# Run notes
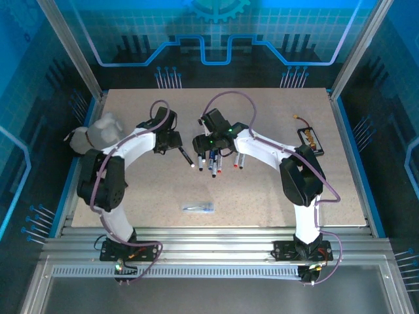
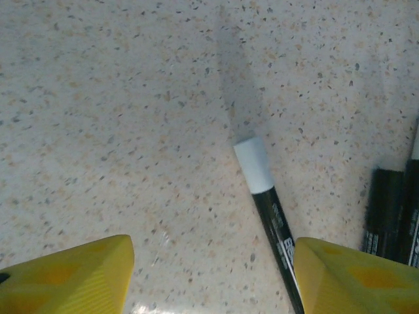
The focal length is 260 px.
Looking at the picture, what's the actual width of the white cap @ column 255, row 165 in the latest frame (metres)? About 0.016 m.
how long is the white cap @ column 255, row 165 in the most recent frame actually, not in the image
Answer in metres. About 0.031 m.
